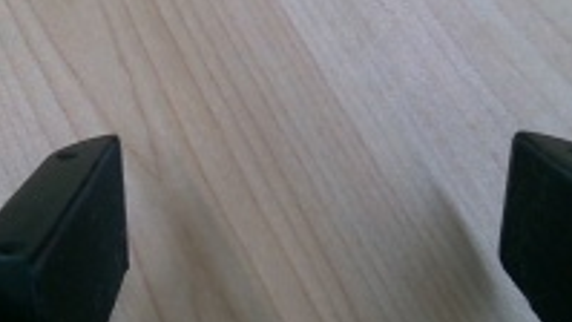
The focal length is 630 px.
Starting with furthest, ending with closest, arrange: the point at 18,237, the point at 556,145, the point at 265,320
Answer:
the point at 265,320
the point at 556,145
the point at 18,237

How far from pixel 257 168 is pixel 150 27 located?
0.122ft

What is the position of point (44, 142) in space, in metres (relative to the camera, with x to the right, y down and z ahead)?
(-0.047, -0.004, 0.120)

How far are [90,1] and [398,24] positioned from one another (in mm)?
64

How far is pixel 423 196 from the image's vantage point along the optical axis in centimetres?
11.8

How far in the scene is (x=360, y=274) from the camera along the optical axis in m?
0.114

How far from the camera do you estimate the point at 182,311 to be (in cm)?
11.2

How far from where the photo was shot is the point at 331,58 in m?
0.125

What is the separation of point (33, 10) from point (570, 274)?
110 millimetres

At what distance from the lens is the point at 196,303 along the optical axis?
112mm

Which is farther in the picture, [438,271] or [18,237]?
[438,271]

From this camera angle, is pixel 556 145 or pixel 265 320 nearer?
pixel 556 145

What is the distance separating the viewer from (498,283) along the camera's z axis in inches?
4.49

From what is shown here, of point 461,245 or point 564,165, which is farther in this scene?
point 461,245

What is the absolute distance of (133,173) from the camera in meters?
0.118

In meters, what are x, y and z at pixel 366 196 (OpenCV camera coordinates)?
(0.015, 0.007, 0.118)

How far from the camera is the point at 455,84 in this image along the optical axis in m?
0.124

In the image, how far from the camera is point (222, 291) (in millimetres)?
113

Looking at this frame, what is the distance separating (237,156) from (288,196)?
0.041ft

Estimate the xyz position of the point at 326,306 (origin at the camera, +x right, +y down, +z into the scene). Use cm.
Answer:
(0.7, 2.6, 11.2)

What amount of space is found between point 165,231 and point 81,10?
0.050 metres

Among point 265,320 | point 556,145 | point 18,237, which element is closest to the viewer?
point 18,237

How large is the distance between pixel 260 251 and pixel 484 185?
44mm
